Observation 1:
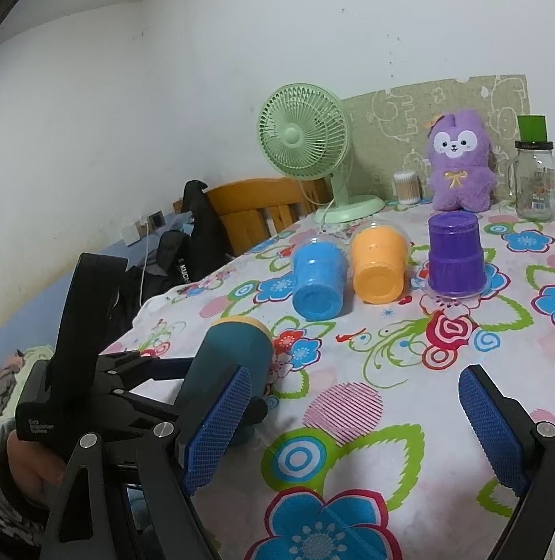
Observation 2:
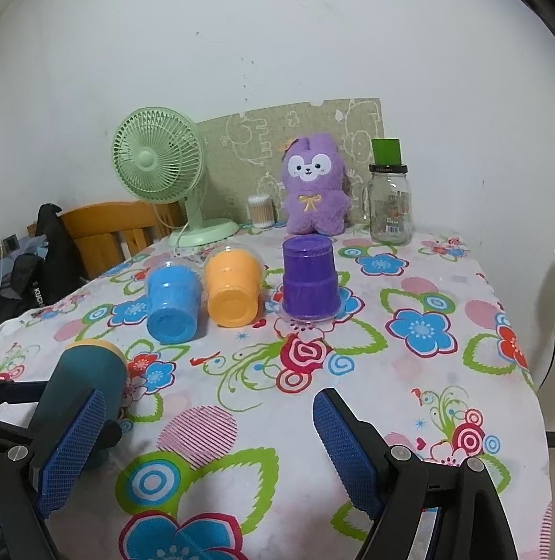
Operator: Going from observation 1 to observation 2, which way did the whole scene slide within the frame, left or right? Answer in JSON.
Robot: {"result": "left"}
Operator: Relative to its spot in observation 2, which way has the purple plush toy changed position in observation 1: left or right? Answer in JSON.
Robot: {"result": "right"}
